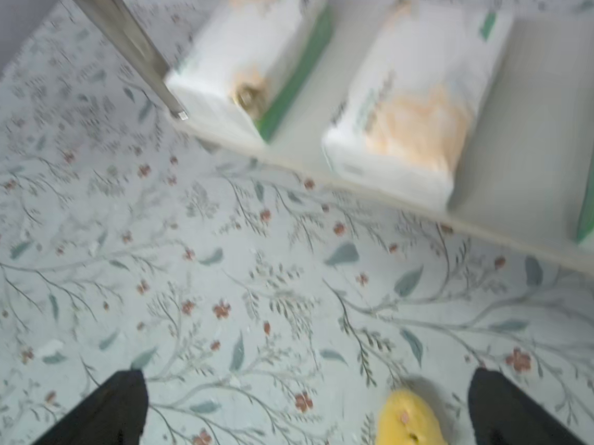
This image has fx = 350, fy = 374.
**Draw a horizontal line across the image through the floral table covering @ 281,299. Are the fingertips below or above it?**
The fingertips appear below the floral table covering @ 281,299 in the image.

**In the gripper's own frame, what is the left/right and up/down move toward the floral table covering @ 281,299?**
It's 2.4 cm to the left and 13.5 cm down in the gripper's frame.

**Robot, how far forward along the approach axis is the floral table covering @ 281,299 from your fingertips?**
18.3 cm in the pointing direction.

